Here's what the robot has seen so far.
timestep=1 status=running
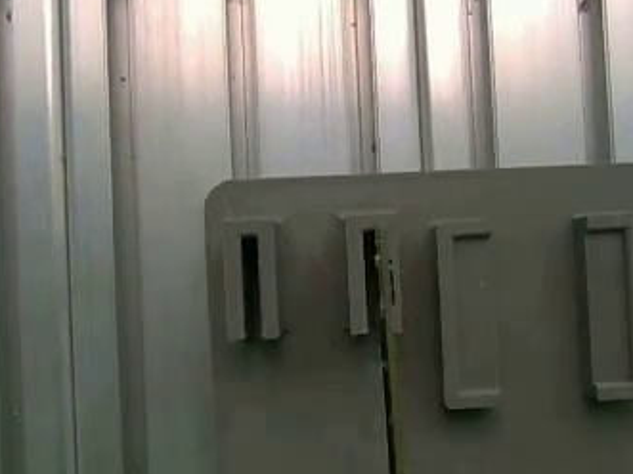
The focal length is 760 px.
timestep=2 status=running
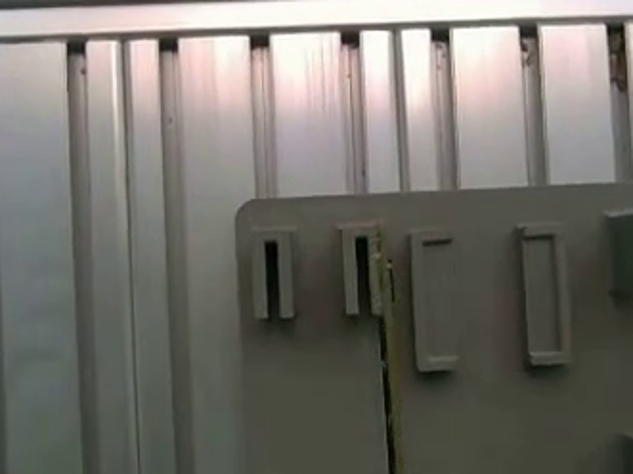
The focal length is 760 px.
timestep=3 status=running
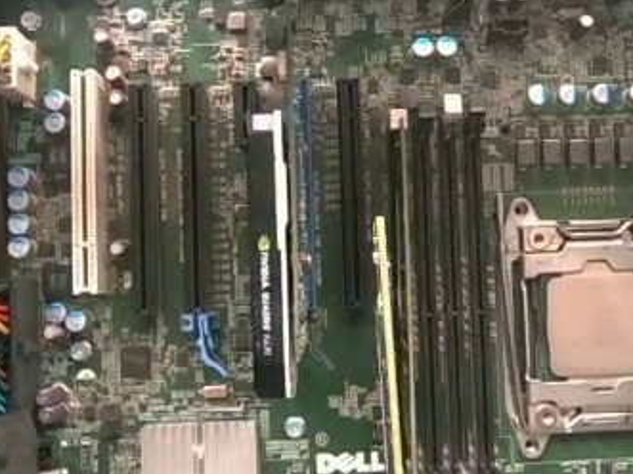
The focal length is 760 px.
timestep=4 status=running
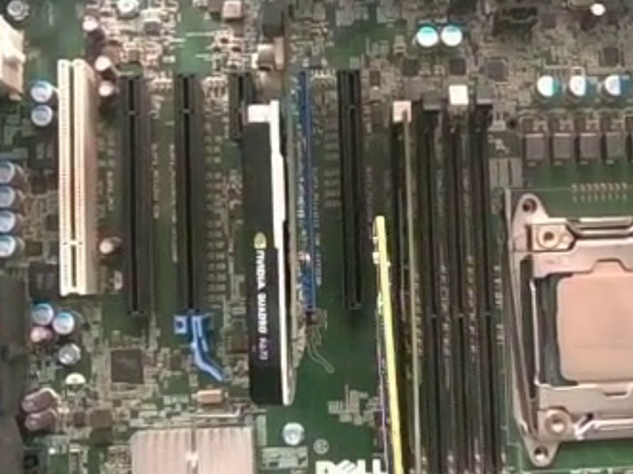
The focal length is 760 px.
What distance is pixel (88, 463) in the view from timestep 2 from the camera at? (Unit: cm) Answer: 32.9
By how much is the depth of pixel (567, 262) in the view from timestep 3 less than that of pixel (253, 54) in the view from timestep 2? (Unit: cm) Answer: 4.7
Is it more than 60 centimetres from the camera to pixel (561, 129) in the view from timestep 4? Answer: no
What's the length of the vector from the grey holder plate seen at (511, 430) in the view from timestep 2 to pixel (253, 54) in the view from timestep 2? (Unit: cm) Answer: 20.0
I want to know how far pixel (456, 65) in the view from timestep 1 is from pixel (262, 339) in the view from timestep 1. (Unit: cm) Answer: 11.1
